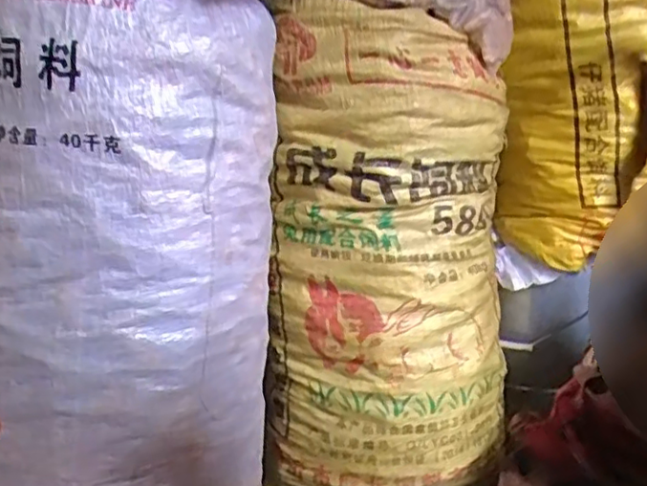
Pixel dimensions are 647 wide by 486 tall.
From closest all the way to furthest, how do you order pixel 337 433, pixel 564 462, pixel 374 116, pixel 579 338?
pixel 564 462
pixel 374 116
pixel 337 433
pixel 579 338

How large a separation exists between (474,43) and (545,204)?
1.105 ft

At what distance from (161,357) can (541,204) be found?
661 millimetres

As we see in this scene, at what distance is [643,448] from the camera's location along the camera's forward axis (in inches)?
12.11

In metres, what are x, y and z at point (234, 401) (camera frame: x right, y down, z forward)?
(-0.100, 0.178, 0.719)

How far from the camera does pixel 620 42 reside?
0.911 m

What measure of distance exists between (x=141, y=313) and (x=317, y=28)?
15.49 inches

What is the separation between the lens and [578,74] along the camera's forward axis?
0.932m

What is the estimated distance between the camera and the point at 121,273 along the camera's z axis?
614 mm

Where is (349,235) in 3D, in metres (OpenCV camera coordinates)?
(0.033, -0.009, 0.820)

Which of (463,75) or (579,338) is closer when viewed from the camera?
(463,75)

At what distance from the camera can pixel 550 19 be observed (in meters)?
0.915

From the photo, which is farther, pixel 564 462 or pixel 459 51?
pixel 459 51

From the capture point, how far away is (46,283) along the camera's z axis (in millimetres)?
612

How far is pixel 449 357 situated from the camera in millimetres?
859

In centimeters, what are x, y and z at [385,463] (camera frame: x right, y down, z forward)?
(8.6, 30.4, 88.1)

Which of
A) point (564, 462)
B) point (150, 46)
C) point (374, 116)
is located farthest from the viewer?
point (374, 116)

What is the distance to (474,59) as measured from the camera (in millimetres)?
801

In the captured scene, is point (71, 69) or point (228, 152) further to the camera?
point (228, 152)

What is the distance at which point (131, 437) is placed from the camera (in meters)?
0.644

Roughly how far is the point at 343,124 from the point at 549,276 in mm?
507

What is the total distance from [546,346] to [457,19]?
625 millimetres

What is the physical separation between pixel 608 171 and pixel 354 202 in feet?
1.427
